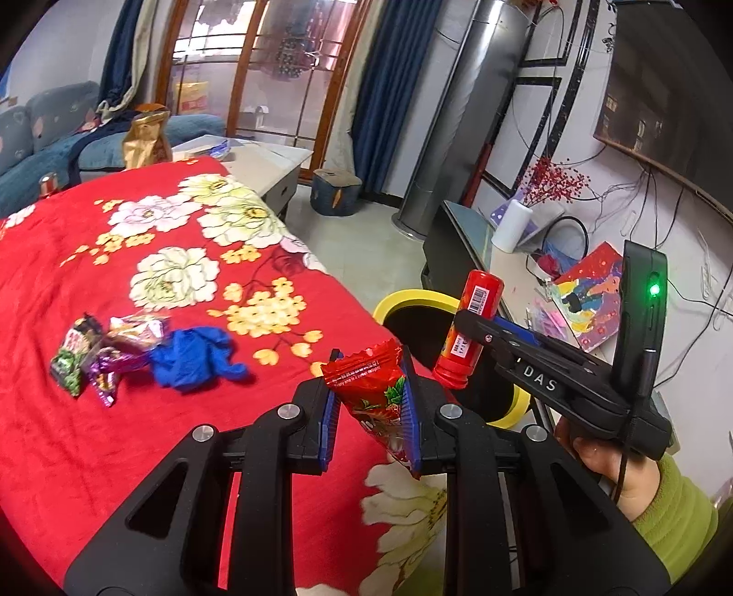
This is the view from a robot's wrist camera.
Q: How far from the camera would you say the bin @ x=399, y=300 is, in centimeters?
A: ~43 cm
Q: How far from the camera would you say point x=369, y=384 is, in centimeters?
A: ~9 cm
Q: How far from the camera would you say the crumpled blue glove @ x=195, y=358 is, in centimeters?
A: ~18 cm
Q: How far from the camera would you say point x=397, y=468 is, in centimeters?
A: ~18 cm
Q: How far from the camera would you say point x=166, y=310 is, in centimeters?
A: ~22 cm
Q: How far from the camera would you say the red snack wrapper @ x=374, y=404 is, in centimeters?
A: ~10 cm
